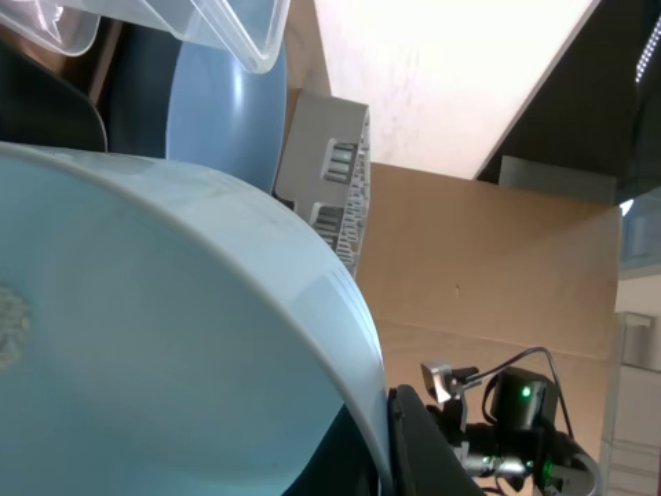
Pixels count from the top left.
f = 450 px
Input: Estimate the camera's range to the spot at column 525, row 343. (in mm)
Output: Approximately 1097 mm.
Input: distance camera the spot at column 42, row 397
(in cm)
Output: The depth is 14.2 cm.
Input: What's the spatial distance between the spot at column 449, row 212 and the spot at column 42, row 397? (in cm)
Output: About 111.4 cm, straight-line.
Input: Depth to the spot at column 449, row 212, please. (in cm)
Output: I'd say 117.0 cm.
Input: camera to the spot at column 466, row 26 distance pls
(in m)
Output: 0.617 m, roughly.
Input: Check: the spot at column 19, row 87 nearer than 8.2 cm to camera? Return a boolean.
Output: false
